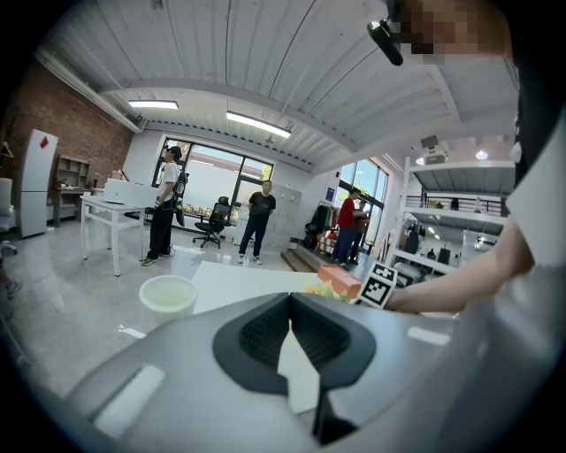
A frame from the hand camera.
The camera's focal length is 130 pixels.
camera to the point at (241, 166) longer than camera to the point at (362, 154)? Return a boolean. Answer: True
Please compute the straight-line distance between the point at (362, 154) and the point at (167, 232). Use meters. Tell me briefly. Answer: Just about 3.79 m.
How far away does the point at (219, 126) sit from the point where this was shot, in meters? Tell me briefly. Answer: Depth: 2.74 m.
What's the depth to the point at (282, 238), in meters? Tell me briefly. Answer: Roughly 3.72 m from the viewpoint.
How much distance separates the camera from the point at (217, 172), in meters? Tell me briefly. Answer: Roughly 3.52 m from the viewpoint.
